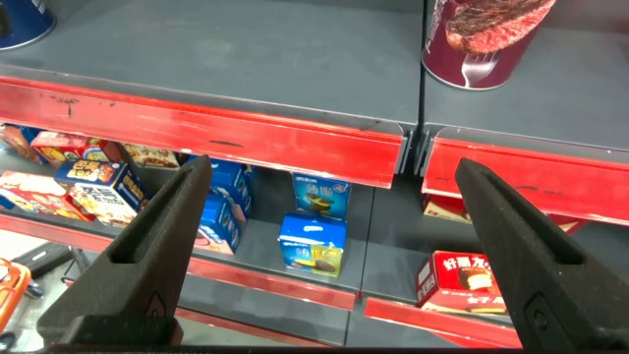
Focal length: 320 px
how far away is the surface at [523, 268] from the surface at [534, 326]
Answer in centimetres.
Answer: roughly 1.4 centimetres
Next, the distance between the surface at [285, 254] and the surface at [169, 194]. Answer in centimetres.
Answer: roughly 41.6 centimetres
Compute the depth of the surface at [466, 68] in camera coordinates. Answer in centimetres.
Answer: roughly 20.8 centimetres
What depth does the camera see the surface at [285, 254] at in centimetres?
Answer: roughly 50.0 centimetres
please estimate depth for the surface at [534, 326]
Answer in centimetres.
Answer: roughly 8.0 centimetres
